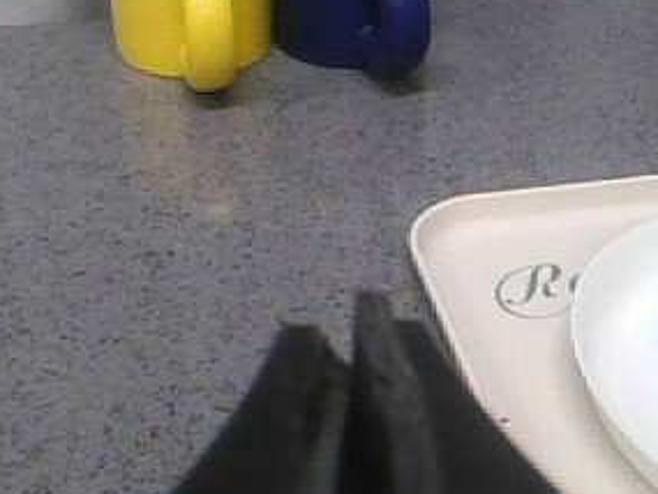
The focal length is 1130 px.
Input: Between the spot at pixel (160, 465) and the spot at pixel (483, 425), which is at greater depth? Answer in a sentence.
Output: Between the spot at pixel (160, 465) and the spot at pixel (483, 425), the more distant from the lens is the spot at pixel (160, 465).
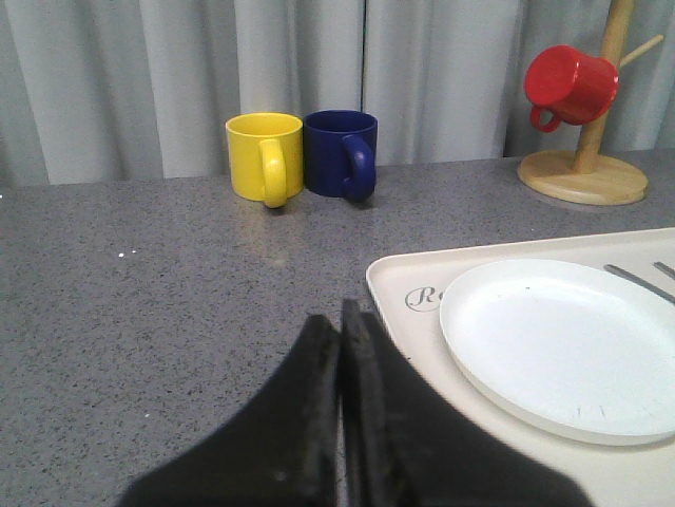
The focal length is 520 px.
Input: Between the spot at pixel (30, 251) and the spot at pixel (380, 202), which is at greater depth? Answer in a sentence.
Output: Between the spot at pixel (30, 251) and the spot at pixel (380, 202), the more distant from the lens is the spot at pixel (380, 202).
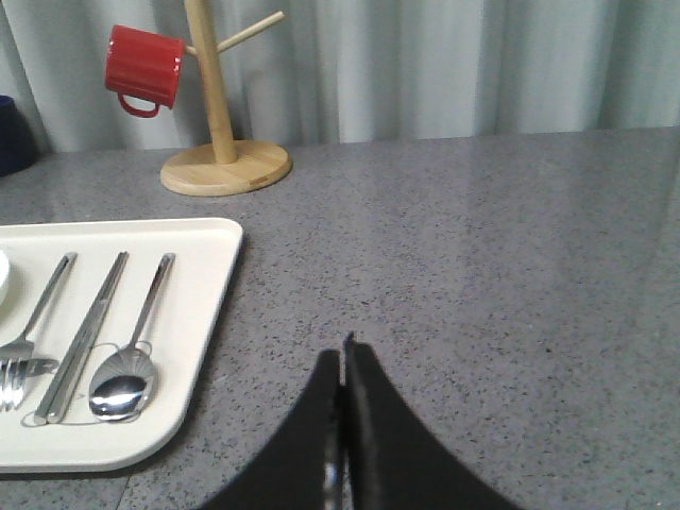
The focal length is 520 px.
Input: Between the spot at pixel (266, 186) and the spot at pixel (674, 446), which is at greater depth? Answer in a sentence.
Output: Between the spot at pixel (266, 186) and the spot at pixel (674, 446), the more distant from the lens is the spot at pixel (266, 186).
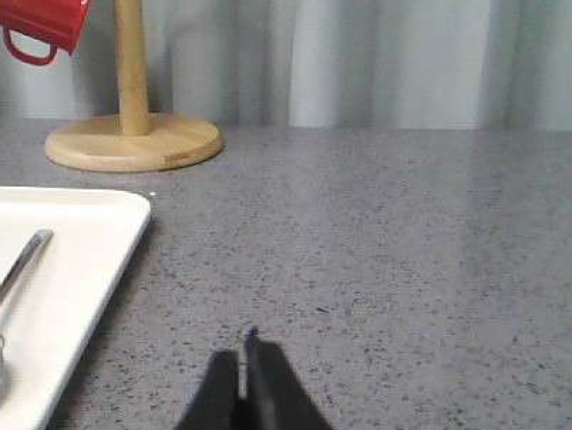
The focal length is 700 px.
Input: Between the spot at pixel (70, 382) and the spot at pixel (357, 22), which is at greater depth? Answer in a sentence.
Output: Between the spot at pixel (70, 382) and the spot at pixel (357, 22), the more distant from the lens is the spot at pixel (357, 22).
